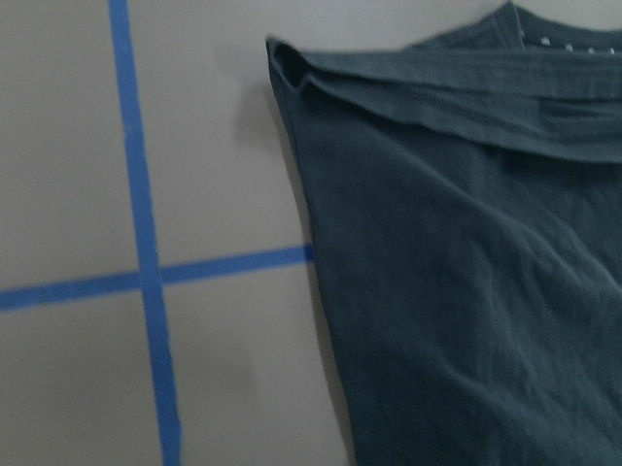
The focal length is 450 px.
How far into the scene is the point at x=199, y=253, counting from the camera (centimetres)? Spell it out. twenty-three centimetres
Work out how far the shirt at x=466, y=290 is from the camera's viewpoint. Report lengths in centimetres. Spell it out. twenty-three centimetres
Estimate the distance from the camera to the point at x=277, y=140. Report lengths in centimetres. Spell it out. twenty-five centimetres
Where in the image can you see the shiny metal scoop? no shiny metal scoop in view
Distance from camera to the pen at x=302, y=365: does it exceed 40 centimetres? can't see any pen
